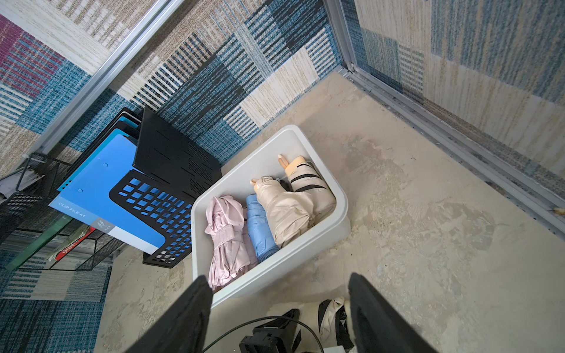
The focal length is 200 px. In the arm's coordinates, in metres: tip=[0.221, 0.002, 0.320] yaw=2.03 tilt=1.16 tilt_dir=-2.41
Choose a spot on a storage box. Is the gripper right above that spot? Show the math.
Storage box: at (289, 142)
Where the gripper would land: (381, 315)
Gap right in the picture ~ -0.088 m
Gap up in the picture ~ 0.282 m
Picture right, in the arm's axes = (cos(yaw), sin(yaw)) = (cos(2.03), sin(2.03)) = (-0.443, 0.896)
Picture up, in the arm's axes = (-sin(yaw), cos(yaw)) = (-0.896, -0.443)
Move = gap right * picture right + gap up * picture up = -0.088 * (-0.443, 0.896) + 0.282 * (-0.896, -0.443) = (-0.214, -0.204) m
New position = tip + move = (0.221, 0.002) + (-0.214, -0.204) = (0.007, -0.202) m
Distance to move = sqrt((-0.214)**2 + (-0.204)**2) = 0.296 m
Lined up (within 0.02 m)? 0.296 >= 0.02, so no
